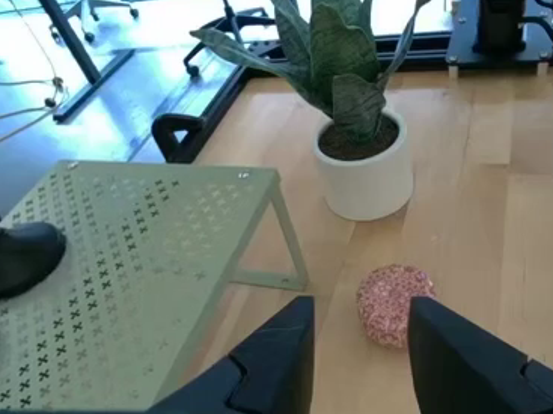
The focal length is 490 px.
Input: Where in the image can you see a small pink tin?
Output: <394, 301>
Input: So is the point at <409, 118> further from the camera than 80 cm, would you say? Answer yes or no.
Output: no
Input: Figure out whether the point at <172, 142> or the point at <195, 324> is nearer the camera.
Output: The point at <195, 324>, it seems.
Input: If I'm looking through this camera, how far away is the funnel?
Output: I'd need a view that shows the funnel, and this one doesn't.
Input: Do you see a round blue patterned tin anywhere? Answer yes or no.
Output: no
